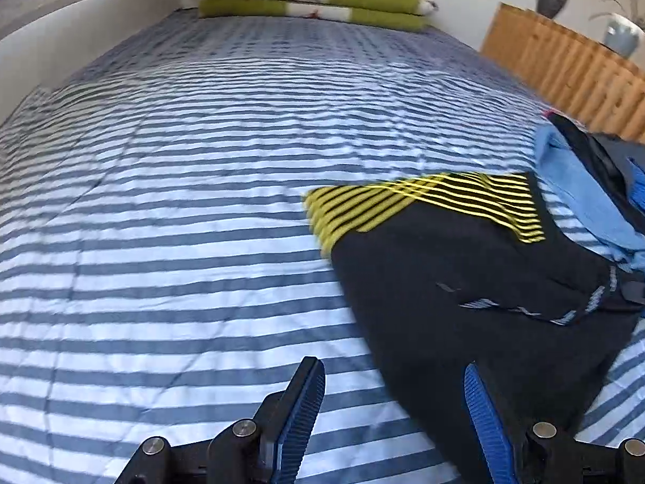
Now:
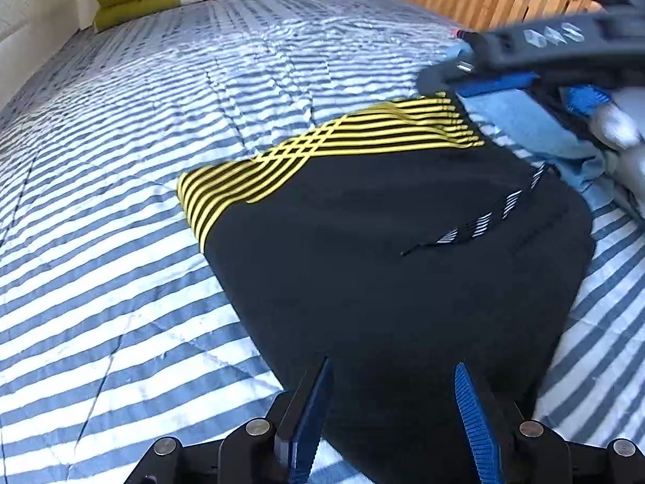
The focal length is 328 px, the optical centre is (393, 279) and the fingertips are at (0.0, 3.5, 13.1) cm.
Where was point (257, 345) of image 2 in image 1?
[370, 346]
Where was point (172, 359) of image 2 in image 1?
[290, 339]
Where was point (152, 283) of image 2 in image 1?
[278, 271]
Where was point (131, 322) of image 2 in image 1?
[249, 298]
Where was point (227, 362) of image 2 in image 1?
[342, 354]
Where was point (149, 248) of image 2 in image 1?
[276, 240]
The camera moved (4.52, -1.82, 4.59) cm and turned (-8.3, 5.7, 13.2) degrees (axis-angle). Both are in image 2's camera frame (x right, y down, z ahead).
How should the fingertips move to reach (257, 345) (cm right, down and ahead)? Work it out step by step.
In image 1: (370, 346)
Lens distortion: too large to triangulate
Estimated depth ≈ 15.7 cm
Right of the camera ≈ -7.0 cm
Down from the camera ≈ 3.4 cm
Offset = (right, down, depth) - fingertips = (-7.0, 3.4, 15.7) - (0.0, 3.5, 13.1) = (-7.0, -0.1, 2.6) cm
Would the fingertips close on that exact spot? no
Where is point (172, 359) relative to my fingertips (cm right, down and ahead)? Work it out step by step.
In image 1: (290, 339)
Lens distortion: too large to triangulate
Estimated depth ≈ 14.6 cm
Right of the camera ≈ -12.2 cm
Down from the camera ≈ 4.3 cm
Offset = (right, down, depth) - fingertips = (-12.2, 4.3, 14.6) - (0.0, 3.5, 13.1) = (-12.2, 0.8, 1.5) cm
Would the fingertips close on that exact spot? no
